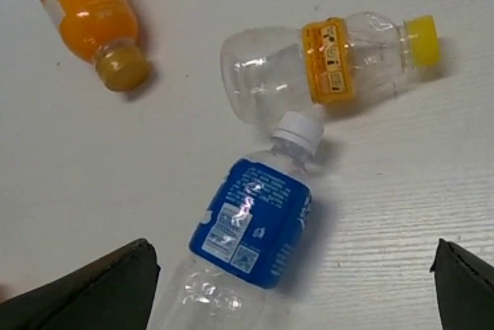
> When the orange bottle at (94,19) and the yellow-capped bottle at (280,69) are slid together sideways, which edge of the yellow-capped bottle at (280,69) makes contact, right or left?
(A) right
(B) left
B
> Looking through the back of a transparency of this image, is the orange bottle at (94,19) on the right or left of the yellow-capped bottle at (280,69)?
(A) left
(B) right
B
